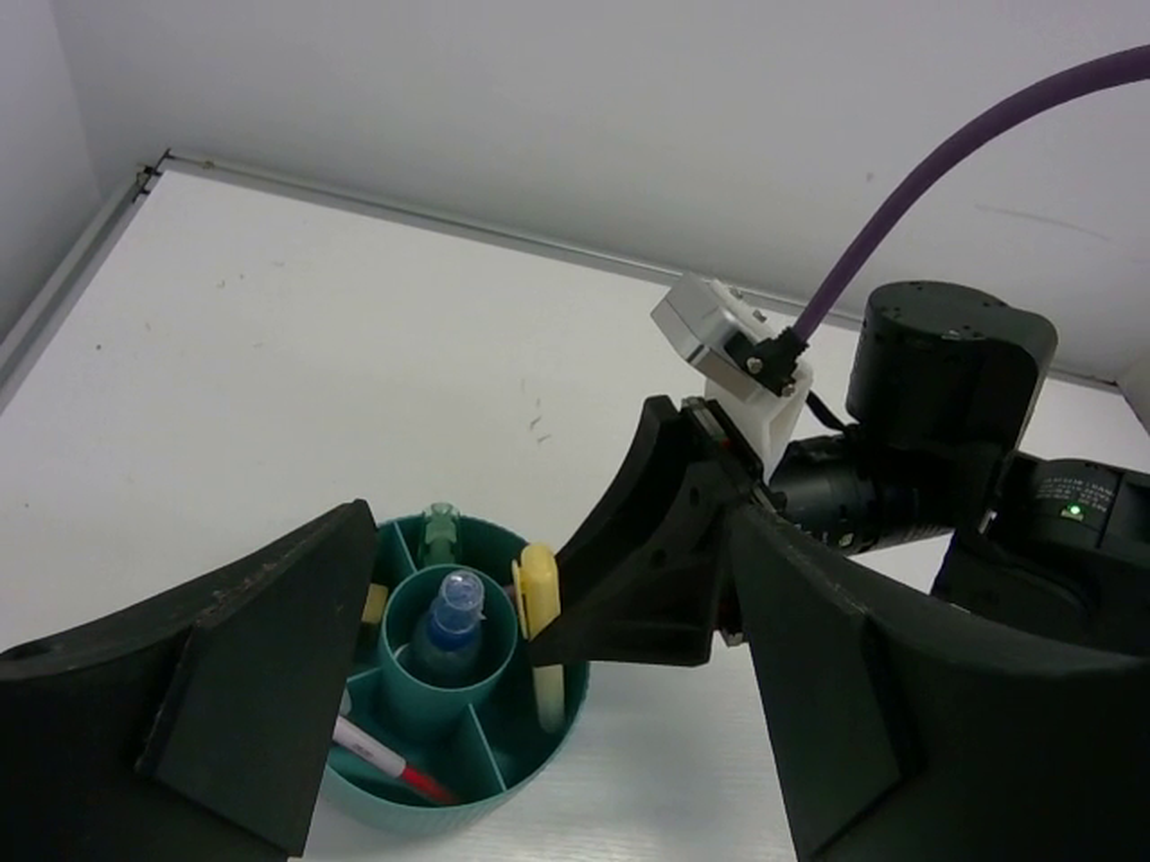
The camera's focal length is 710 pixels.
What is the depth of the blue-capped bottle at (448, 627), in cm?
33.3
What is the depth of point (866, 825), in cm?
8.3
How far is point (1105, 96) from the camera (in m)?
0.672
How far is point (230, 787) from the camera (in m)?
0.090
